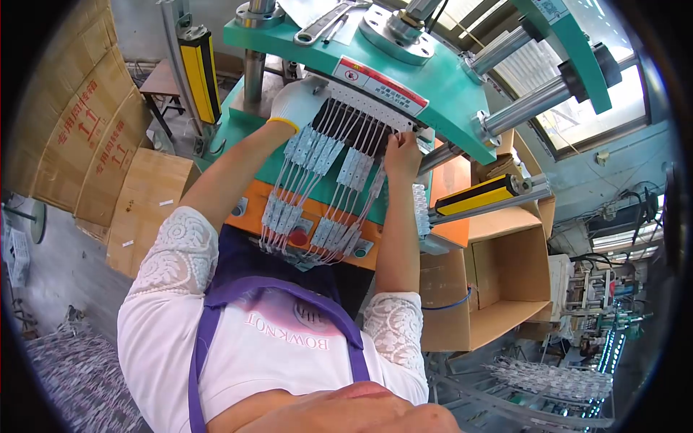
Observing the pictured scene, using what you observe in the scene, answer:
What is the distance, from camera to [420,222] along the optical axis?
47.4 cm

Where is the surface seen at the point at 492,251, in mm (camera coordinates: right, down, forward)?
(905, 193, 1106)

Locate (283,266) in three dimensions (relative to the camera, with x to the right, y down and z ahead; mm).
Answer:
(-170, 139, 623)

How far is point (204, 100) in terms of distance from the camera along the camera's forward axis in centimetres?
25.6

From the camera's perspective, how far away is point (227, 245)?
1.772 feet

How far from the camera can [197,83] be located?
21.9 cm

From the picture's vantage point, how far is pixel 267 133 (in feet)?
1.133

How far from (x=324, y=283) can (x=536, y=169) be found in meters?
1.501

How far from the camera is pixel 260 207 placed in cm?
45.2

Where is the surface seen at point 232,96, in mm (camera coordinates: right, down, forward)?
(-265, -298, 434)

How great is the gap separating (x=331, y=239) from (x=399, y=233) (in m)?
0.165

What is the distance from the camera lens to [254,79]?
343 mm

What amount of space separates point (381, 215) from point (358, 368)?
339 mm

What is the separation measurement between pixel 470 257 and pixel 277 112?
47.55 inches

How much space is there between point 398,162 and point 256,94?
12.80 inches

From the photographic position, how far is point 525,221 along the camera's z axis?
31.67 inches

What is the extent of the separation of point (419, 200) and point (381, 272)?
187mm

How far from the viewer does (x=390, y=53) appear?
0.953 ft
